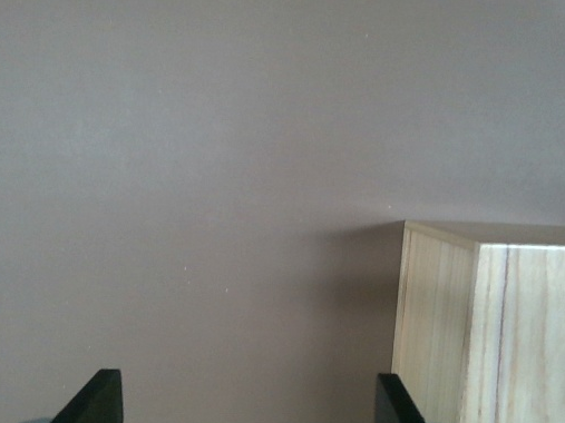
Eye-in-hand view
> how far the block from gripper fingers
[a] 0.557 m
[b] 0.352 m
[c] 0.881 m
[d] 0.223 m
b
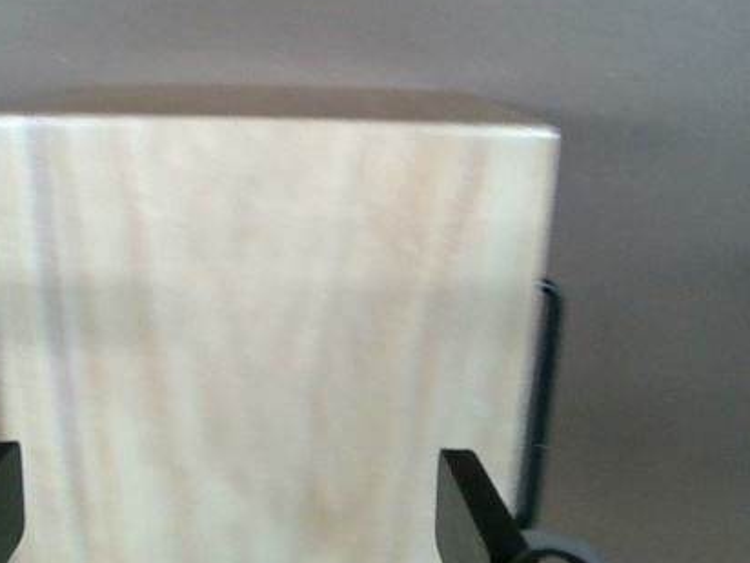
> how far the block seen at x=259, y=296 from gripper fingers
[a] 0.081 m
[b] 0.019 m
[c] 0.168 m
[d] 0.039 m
c
